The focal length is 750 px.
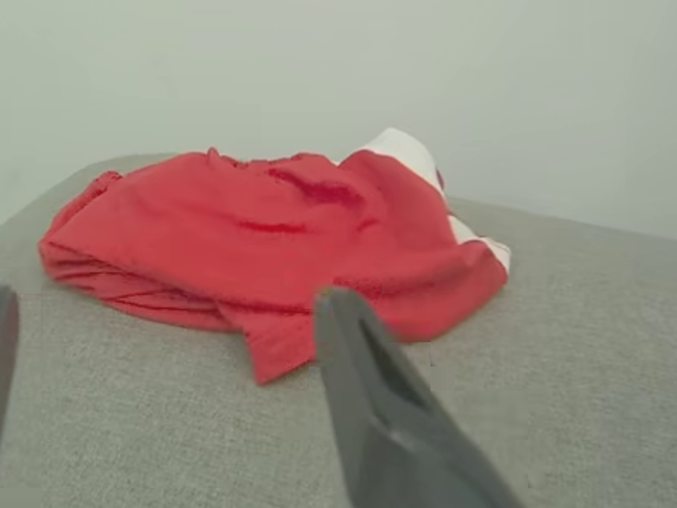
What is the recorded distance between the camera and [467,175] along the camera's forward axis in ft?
2.383

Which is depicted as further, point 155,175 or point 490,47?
point 490,47

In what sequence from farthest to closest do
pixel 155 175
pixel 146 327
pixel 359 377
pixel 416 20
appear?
1. pixel 416 20
2. pixel 155 175
3. pixel 146 327
4. pixel 359 377

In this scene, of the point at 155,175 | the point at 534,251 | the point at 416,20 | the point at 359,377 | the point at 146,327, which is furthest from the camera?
the point at 416,20

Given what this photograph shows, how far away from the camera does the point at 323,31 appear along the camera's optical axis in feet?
2.261

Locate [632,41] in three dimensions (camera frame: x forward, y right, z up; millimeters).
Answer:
(669, 226, 169)

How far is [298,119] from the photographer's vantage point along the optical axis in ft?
2.370

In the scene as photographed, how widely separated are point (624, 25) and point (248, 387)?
49.4 cm

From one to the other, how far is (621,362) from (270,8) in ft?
1.493

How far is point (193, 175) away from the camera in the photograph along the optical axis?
0.404m

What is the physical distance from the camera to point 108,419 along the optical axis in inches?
11.35

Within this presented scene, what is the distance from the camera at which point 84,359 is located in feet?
1.043

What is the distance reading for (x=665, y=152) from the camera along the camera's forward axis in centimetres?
70.0

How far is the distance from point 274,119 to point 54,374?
0.461 meters

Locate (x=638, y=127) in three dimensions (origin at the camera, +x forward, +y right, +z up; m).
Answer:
(0.694, 0.240, 0.104)

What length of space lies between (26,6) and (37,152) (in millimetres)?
154

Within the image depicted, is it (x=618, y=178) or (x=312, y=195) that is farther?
(x=618, y=178)

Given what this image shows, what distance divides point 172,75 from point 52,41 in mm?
133

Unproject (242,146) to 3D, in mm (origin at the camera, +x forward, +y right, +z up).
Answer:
(739, -95, 107)

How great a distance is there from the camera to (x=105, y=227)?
36.0cm

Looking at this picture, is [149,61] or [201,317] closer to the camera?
[201,317]

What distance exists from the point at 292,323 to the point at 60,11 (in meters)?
0.534

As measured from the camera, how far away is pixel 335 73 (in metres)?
0.703
